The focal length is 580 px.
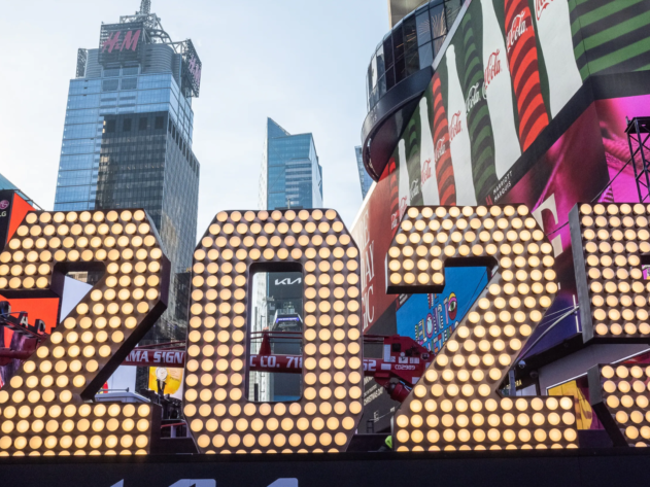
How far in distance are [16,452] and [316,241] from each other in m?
3.26

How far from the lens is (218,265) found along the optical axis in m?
5.78

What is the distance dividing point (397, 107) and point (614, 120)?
21003 millimetres

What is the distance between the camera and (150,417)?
528 centimetres

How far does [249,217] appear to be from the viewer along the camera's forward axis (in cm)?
602

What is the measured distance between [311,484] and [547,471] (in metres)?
1.83

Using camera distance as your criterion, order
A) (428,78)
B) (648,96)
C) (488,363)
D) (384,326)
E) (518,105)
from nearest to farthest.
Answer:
1. (488,363)
2. (648,96)
3. (518,105)
4. (428,78)
5. (384,326)

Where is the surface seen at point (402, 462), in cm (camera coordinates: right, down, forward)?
(60, 170, 445)

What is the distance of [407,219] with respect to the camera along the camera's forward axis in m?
5.97

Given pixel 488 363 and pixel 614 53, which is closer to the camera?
pixel 488 363

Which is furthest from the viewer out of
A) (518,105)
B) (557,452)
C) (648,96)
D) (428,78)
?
(428,78)

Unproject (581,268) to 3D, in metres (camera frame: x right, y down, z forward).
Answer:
(2.60, 0.25, 5.69)

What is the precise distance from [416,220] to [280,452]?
263 cm

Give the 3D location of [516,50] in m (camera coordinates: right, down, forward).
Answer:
(7.46, -7.50, 22.00)

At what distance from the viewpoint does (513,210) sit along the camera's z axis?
6011 mm

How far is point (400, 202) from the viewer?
38.3 meters

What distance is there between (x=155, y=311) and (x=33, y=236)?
1550 mm

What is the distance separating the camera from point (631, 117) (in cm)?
1661

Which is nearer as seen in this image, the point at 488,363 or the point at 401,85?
the point at 488,363

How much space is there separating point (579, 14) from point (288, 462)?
725 inches

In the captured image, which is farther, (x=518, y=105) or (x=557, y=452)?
(x=518, y=105)

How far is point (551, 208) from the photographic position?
63.5 ft

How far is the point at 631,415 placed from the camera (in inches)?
200
